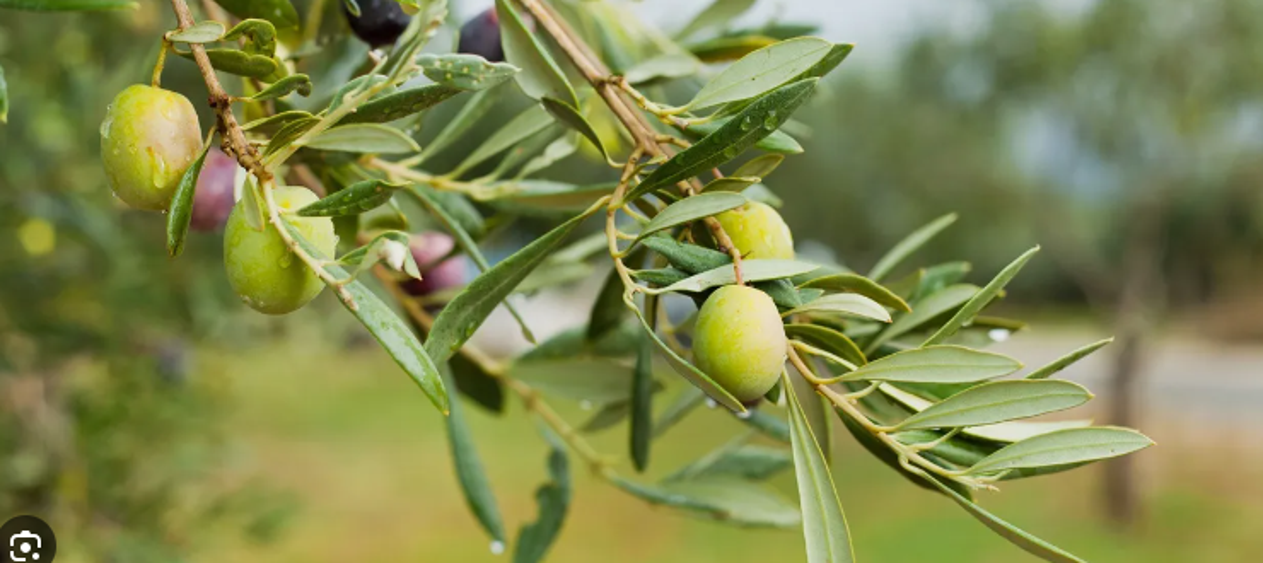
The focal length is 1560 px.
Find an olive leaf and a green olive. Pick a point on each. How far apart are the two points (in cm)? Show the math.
Olive leaf: at (999, 403), depth ≈ 30.3 cm
Green olive: at (273, 258), depth ≈ 28.2 cm
Offset across the image ≈ 13.9 cm
Depth offset = 30.3 - 28.2 = 2.1 cm
Straight-line distance = √(offset across the image² + depth offset²) = √(13.9² + 2.1²) = 14.1 cm
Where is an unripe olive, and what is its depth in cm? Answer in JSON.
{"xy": [149, 145], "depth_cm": 28.3}
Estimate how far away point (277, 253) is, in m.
0.282
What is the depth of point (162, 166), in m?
0.285
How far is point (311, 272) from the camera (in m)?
0.289
